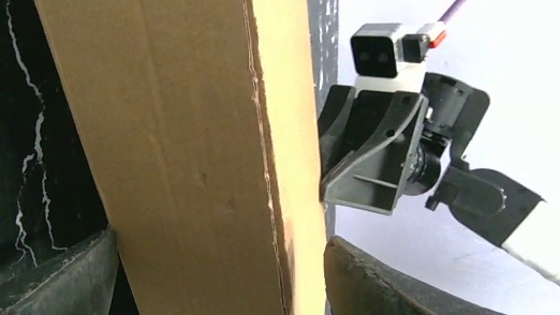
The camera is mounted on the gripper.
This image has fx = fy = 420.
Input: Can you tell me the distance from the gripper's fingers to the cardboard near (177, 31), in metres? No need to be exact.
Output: Around 0.07 m, I'd say.
